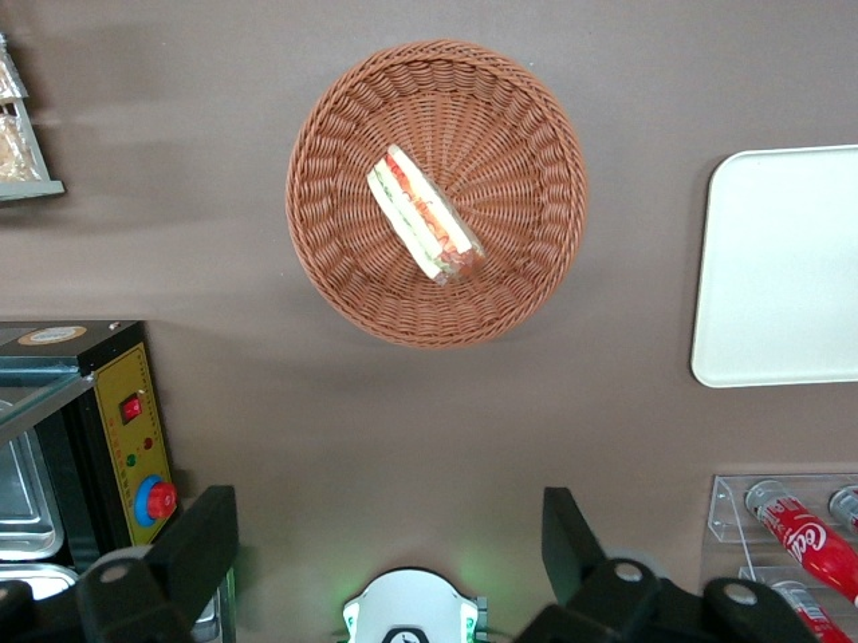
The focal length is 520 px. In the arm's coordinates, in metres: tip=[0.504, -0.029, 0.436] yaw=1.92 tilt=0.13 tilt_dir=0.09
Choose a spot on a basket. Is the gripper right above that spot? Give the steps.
Basket: at (536, 261)
Where the gripper would land: (431, 264)
Offset right in the image ≈ 0.110 m
Offset up in the image ≈ 0.008 m
Image right, in the arm's axes = (cos(yaw), sin(yaw)) = (cos(1.92), sin(1.92)) = (-0.342, 0.940)
Image up, in the arm's axes = (-sin(yaw), cos(yaw)) = (-0.940, -0.342)
Move = offset right × image right + offset up × image up = 0.110 × (-0.342, 0.940) + 0.008 × (-0.940, -0.342) = (-0.045, 0.101) m
New position = tip + move = (0.504, -0.029) + (-0.045, 0.101) = (0.459, 0.072) m
Length of the move = √((-0.045)² + 0.101²) = 0.111 m
Lined up (within 0.02 m)? 0.111 ≥ 0.02, so no
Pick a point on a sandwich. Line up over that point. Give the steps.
Sandwich: at (425, 216)
Where the gripper would land: (431, 264)
Offset right in the image ≈ -0.002 m
Offset up in the image ≈ 0.060 m
Image right, in the arm's axes = (cos(yaw), sin(yaw)) = (cos(1.92), sin(1.92)) = (-0.342, 0.940)
Image up, in the arm's axes = (-sin(yaw), cos(yaw)) = (-0.940, -0.342)
Move = offset right × image right + offset up × image up = -0.002 × (-0.342, 0.940) + 0.060 × (-0.940, -0.342) = (-0.056, -0.022) m
New position = tip + move = (0.504, -0.029) + (-0.056, -0.022) = (0.448, -0.051) m
Length of the move = √((-0.056)² + (-0.022)²) = 0.060 m
Lined up before moving (within 0.02 m)? 0.060 ≥ 0.02, so no
